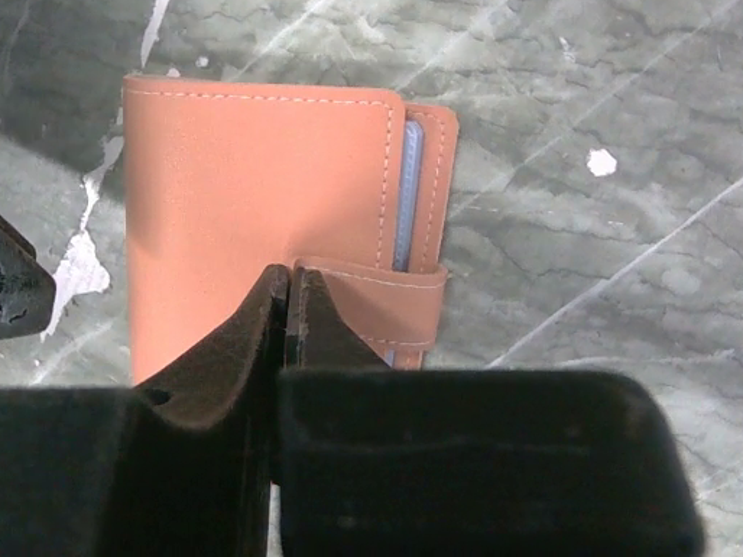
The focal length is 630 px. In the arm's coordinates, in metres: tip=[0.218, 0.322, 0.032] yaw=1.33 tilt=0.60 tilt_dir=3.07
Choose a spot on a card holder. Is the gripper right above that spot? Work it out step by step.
Card holder: pixel (263, 162)
Where the gripper would land: (301, 270)
Gap right in the image ~ -0.009 m
Gap up in the image ~ 0.028 m
Image right, in the arm's axes = (cos(yaw), sin(yaw)) = (cos(1.33), sin(1.33)) = (0.238, 0.971)
Image up, in the arm's axes = (-sin(yaw), cos(yaw)) = (-0.971, 0.238)
Move = gap right * image right + gap up * image up = -0.009 * (0.238, 0.971) + 0.028 * (-0.971, 0.238) = (-0.029, -0.002) m
New position = tip + move = (0.218, 0.322) + (-0.029, -0.002) = (0.189, 0.320) m
Distance to move = sqrt((-0.029)**2 + (-0.002)**2) = 0.029 m
Lined up (within 0.02 m)? 0.029 >= 0.02, so no
